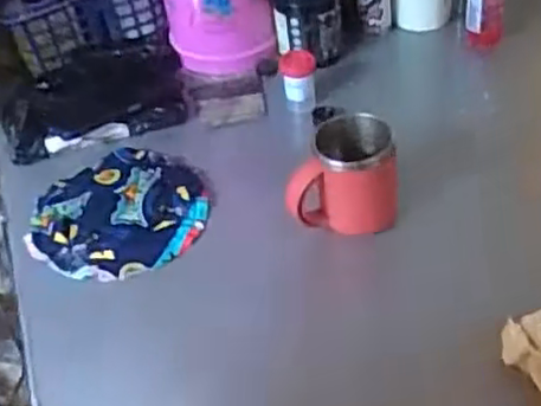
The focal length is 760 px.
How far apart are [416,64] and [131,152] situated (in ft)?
1.360

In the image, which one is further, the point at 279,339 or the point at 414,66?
the point at 414,66

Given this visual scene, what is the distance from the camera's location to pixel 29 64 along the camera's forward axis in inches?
42.96

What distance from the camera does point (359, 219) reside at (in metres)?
0.793

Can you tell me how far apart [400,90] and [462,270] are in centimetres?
40.7

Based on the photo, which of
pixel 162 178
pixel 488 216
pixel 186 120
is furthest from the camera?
pixel 186 120

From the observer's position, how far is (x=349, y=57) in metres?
1.047

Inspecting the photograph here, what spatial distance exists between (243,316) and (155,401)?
0.422 feet

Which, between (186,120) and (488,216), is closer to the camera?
(488,216)

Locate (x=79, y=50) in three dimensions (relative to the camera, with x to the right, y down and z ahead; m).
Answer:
(-0.255, -0.210, 1.084)

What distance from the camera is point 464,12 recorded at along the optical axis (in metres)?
1.052

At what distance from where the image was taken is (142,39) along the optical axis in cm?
111.2

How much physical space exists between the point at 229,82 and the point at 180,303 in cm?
34.9

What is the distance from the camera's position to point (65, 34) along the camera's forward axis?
1.093 m

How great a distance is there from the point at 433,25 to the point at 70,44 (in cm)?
51.2

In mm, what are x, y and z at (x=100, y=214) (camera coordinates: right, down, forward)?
(-181, 12, 864)

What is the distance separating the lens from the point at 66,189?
903 millimetres

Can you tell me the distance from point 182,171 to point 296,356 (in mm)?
255

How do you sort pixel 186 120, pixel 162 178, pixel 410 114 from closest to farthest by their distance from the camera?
pixel 162 178 < pixel 186 120 < pixel 410 114

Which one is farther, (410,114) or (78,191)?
(410,114)

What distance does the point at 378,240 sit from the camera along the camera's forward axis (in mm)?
802

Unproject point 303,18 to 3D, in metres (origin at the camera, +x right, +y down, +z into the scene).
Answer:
(0.044, -0.244, 0.999)

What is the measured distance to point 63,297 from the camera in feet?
2.718
